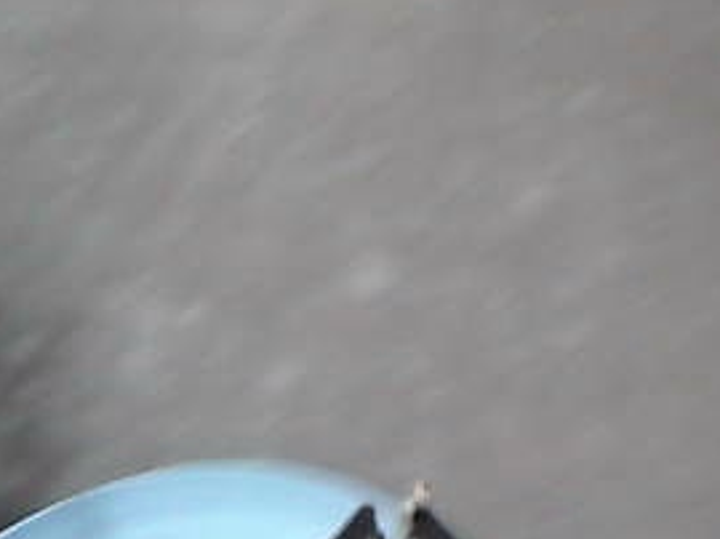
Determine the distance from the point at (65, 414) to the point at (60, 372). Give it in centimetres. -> 2.5
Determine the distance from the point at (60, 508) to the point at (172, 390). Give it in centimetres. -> 8.4
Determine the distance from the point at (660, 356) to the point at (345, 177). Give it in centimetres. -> 18.1
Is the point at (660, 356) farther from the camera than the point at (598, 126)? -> nope
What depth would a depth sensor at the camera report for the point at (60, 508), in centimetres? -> 39.3
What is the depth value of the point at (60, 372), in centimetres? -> 48.0
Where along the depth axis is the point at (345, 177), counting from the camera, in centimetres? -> 56.8
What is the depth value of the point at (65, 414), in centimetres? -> 46.1
